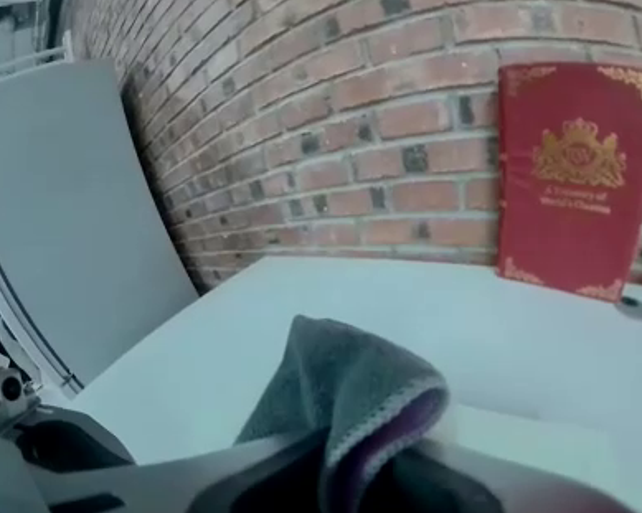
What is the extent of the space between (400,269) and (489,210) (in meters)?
0.172

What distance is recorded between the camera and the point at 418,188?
0.378m

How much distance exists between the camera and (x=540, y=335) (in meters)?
0.194

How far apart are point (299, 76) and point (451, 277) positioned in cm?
42.6

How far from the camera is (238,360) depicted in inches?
12.00

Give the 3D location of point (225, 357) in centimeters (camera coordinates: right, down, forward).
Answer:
(-13.6, 13.4, 31.9)

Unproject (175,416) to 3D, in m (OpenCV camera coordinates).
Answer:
(-0.179, 0.179, 0.239)

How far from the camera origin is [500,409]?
0.145m

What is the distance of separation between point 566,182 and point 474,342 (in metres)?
0.218

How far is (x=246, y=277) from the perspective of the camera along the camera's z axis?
1.852ft

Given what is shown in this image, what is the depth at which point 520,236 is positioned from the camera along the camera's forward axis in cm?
26.6

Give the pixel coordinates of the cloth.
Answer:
(345, 395)

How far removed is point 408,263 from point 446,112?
0.245 m

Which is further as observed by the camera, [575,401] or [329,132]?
[329,132]

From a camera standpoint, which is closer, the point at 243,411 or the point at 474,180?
the point at 243,411

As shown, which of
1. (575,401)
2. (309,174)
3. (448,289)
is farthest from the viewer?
(309,174)

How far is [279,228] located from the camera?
0.595 m

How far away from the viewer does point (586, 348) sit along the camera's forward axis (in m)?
0.154
